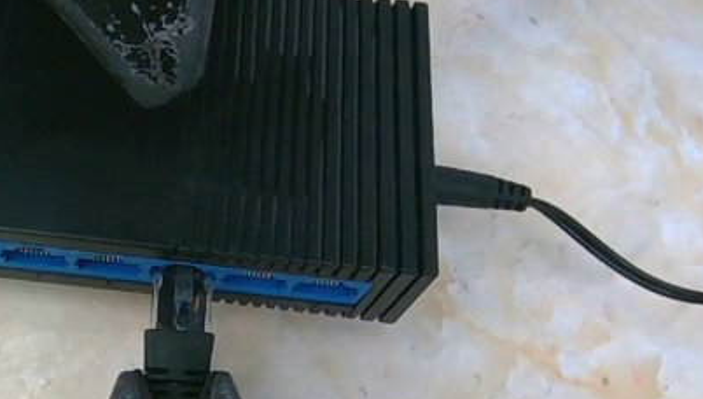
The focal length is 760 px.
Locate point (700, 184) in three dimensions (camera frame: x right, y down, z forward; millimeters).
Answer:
(90, -3, 222)

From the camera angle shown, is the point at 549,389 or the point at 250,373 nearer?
the point at 250,373

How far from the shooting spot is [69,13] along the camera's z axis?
12.2 centimetres

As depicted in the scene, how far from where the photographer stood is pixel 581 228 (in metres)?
0.200

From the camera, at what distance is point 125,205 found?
13.6 cm

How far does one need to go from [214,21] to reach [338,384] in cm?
8.5

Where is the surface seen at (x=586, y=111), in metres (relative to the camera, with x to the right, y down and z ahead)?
(0.060, -0.022, 0.219)

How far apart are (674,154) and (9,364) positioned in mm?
179

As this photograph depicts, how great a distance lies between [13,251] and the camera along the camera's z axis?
140 mm

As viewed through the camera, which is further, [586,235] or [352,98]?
[586,235]

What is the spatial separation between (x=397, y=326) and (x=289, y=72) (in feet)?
0.219

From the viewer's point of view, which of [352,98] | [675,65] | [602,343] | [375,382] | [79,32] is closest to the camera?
[79,32]

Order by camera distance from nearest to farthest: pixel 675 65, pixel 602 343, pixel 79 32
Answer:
pixel 79 32
pixel 602 343
pixel 675 65

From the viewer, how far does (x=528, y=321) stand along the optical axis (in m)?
0.196

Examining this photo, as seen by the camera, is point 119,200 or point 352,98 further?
point 352,98

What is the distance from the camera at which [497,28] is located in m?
0.218

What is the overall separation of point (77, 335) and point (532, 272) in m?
0.113

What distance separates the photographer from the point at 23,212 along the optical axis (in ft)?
0.426

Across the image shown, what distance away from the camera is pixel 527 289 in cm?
19.8

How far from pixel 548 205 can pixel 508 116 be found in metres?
0.031

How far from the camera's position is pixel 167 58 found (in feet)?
0.422

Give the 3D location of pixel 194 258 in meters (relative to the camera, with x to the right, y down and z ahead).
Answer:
(-0.029, 0.011, 0.139)

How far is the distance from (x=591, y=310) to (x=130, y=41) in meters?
0.135
